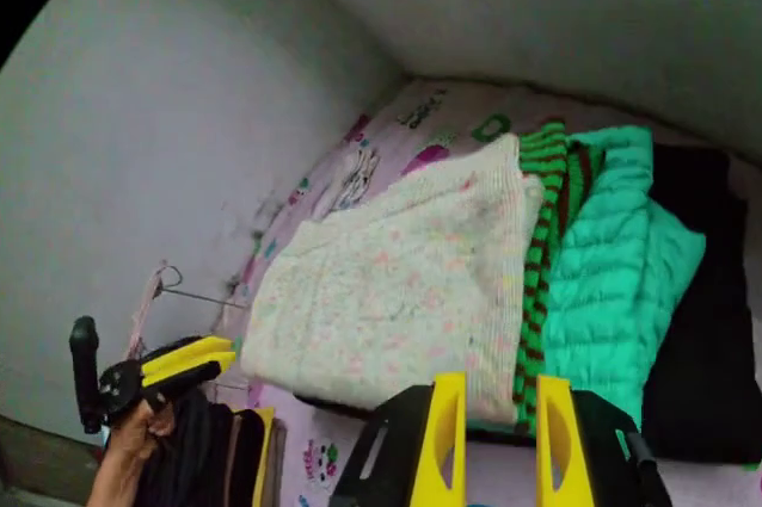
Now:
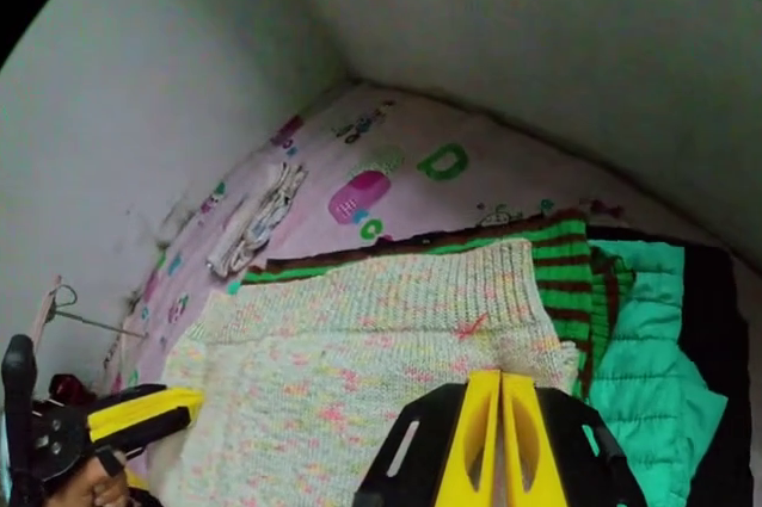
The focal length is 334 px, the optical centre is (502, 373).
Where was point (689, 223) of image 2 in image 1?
[696, 138]
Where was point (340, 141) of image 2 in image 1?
[405, 127]
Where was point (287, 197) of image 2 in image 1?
[365, 177]
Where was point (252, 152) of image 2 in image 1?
[329, 149]
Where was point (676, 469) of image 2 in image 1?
[652, 280]
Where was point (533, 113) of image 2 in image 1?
[556, 76]
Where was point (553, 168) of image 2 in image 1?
[578, 117]
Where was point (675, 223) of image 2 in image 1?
[684, 139]
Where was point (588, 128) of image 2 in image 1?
[598, 78]
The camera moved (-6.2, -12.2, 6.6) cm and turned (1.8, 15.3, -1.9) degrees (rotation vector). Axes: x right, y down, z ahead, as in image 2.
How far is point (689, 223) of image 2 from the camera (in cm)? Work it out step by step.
Same point in image 1: (696, 138)
Lens distortion: too large to triangulate
Estimated depth ≈ 37.9 cm
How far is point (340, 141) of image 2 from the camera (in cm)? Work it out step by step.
Same point in image 1: (405, 127)
Lens distortion: too large to triangulate
Estimated depth ≈ 60.6 cm
